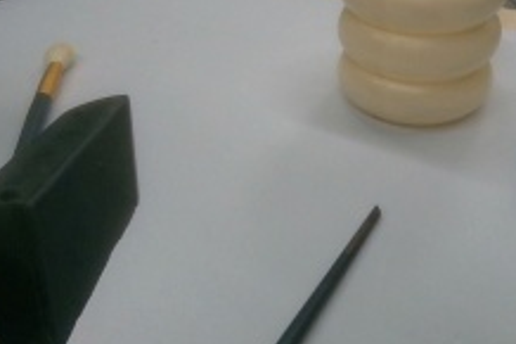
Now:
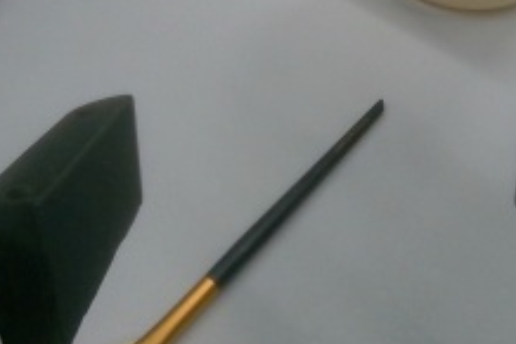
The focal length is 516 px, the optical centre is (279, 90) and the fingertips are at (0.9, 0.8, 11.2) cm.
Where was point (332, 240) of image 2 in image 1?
[359, 330]
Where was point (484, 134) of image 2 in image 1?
[467, 220]
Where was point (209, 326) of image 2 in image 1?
out of view
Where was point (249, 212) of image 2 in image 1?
[280, 318]
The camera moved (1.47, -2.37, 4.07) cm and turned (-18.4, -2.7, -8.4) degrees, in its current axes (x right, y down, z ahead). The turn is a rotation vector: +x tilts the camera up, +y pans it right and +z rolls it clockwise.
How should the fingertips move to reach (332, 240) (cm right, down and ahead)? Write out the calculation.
In image 1: (359, 330)
Lens distortion: small
Without the rotation = (359, 330) rotated by (18.4, 2.7, 8.4) degrees = (354, 160)
Shift in y = 160 - 240 = -80 px
Pixels from centre = 160 - 90 = 70 px
Depth = (focal length × move down - pixels from centre × move ahead) / shift = (516 × (-2.37) - 70 × 4.07) / (-80) = (-1222.92 - 284.9) / (-80) = -1507.82 / (-80) = 18.8 cm
Right of the camera = (x - centre x) × depth / focal length = (332 - 279) × 18.8 / 516 = 1.9 cm
Down from the camera = (y - centre y) × depth / focal length = (240 - 90) × 18.8 / 516 = 5.5 cm
From the fingertips = (right, down, depth) - fingertips = (1.9, 5.5, 18.8) - (0.9, 0.8, 11.2) = (1.0, 4.7, 7.6) cm
Between the fingers? no
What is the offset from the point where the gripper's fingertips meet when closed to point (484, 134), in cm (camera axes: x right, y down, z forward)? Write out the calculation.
In image 1: (467, 220)
Lens distortion: small
Without the rotation = (467, 220) rotated by (18.4, 2.7, 8.4) degrees = (479, 80)
Shift in y = 80 - 134 = -54 px
Pixels from centre = 80 - 90 = -10 px
Depth = (focal length × move down - pixels from centre × move ahead) / shift = (516 × (-2.37) - (-10) × 4.07) / (-54) = (-1222.92 - (-40.7)) / (-54) = -1182.22 / (-54) = 21.9 cm
Right of the camera = (x - centre x) × depth / focal length = (484 - 279) × 21.9 / 516 = 8.7 cm
Down from the camera = (y - centre y) × depth / focal length = (134 - 90) × 21.9 / 516 = 1.9 cm
From the fingertips = (right, down, depth) - fingertips = (8.7, 1.9, 21.9) - (0.9, 0.8, 11.2) = (7.8, 1.1, 10.7) cm
Between the fingers? no
